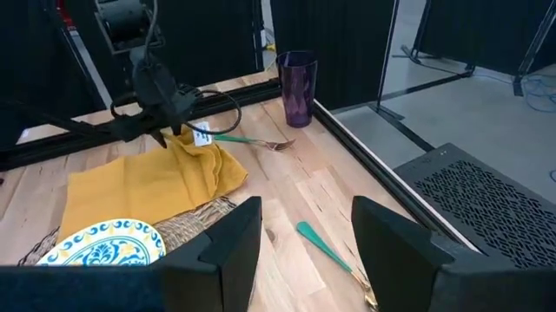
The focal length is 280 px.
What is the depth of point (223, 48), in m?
1.456
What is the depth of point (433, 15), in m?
2.475
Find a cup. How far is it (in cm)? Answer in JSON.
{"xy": [296, 87], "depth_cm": 62.0}
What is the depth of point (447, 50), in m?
2.481
